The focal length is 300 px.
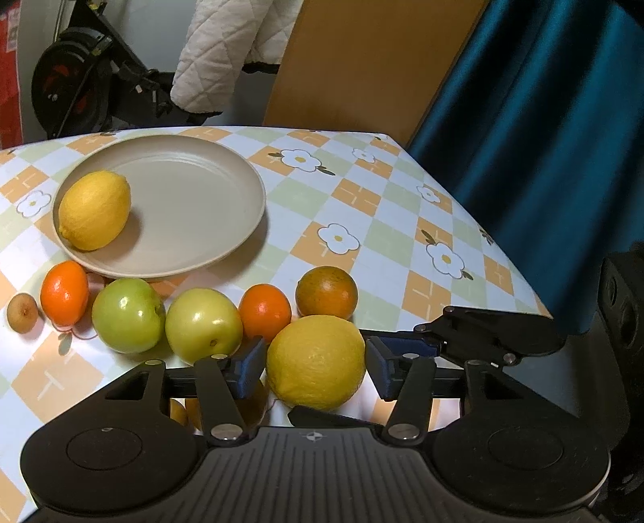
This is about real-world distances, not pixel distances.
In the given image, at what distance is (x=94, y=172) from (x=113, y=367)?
14.1 centimetres

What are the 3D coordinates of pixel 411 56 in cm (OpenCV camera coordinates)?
(18.4, -41.3, 44.6)

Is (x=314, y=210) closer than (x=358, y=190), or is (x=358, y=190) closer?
(x=314, y=210)

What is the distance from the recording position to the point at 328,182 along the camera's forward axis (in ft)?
1.164

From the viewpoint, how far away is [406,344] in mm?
173

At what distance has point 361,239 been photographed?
0.305 m

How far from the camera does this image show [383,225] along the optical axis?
33.4cm

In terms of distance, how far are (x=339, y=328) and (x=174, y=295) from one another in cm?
12.2

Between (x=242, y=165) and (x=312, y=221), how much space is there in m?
0.091

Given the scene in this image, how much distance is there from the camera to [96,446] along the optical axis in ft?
0.143

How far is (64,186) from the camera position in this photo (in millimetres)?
190

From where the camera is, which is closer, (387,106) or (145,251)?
(145,251)

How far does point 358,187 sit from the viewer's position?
372mm

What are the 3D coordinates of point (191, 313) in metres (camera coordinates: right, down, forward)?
(-0.067, 0.022, 0.153)

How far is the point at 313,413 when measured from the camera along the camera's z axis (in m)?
0.132

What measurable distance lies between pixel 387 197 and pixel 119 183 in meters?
0.311

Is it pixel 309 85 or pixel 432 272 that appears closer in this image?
pixel 432 272

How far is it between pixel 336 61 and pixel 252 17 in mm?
241

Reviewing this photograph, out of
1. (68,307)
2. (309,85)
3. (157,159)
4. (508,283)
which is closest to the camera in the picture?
(68,307)

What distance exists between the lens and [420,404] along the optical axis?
0.070 meters

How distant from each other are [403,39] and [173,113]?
739mm

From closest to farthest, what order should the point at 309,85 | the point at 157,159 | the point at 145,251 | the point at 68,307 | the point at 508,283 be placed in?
the point at 68,307 < the point at 145,251 < the point at 157,159 < the point at 508,283 < the point at 309,85

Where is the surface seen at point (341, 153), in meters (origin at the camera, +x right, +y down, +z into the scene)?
(0.039, -0.177, 0.425)
